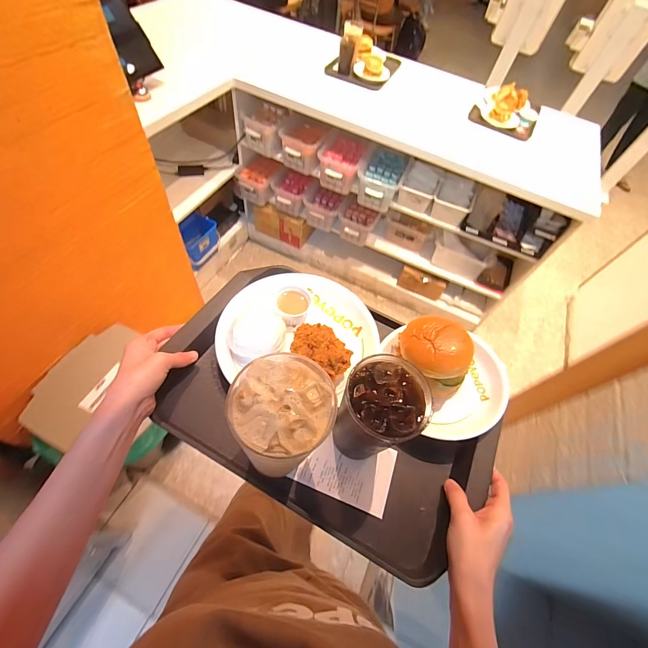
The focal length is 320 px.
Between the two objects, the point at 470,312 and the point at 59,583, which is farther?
the point at 470,312

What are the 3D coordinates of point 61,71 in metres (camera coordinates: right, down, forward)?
(-0.603, -0.583, 0.745)

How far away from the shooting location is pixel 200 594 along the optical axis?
467mm

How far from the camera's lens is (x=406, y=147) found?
1454 mm

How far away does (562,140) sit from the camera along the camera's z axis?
51.83 inches

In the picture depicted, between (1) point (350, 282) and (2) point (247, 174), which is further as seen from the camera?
(1) point (350, 282)

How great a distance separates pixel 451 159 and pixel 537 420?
51.97 inches

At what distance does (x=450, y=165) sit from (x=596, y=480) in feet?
4.594

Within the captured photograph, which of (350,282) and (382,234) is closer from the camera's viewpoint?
(382,234)

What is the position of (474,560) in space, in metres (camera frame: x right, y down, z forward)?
(0.145, 0.228, 0.309)

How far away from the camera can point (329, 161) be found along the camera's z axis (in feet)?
4.657

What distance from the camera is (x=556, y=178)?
1.272 meters

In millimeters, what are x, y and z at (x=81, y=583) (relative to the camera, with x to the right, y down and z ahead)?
(-626, 670, 848)

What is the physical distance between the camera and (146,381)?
0.348 m

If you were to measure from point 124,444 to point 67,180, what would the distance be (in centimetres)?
87.5

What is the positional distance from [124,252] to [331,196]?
1.090 metres

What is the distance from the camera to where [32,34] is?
2.225 feet

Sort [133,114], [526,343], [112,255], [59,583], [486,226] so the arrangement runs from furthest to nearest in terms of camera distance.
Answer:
[526,343], [486,226], [112,255], [133,114], [59,583]

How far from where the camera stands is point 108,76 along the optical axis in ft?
2.732

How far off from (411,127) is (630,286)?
4.834ft

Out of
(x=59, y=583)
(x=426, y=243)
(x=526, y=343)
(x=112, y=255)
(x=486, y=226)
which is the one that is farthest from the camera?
(x=526, y=343)

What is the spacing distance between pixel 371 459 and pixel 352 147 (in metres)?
1.552

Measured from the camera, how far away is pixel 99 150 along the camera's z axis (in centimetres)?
89.4
